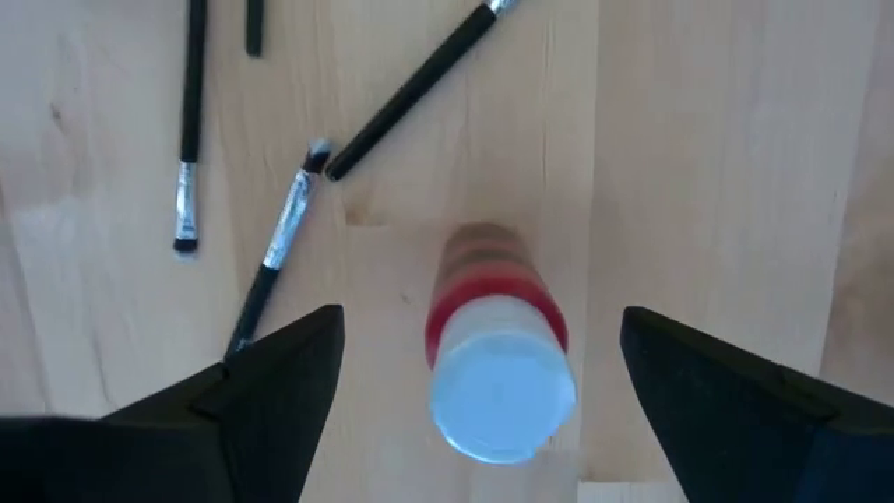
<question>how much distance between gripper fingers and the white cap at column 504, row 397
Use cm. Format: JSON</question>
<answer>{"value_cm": 2.9}</answer>
